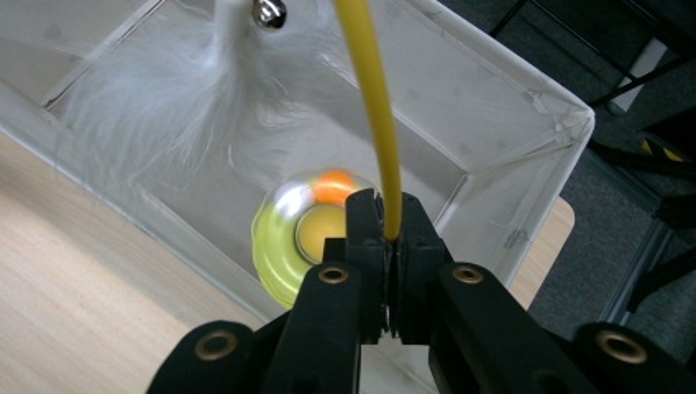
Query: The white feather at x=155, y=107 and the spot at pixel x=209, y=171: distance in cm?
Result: 10.2 cm
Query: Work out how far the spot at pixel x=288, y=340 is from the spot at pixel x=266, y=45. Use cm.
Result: 45.0 cm
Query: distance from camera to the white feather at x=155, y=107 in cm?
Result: 42.2 cm
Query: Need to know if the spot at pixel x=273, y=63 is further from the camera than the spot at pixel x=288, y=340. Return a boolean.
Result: true
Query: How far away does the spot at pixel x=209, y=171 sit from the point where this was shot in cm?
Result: 41.7 cm
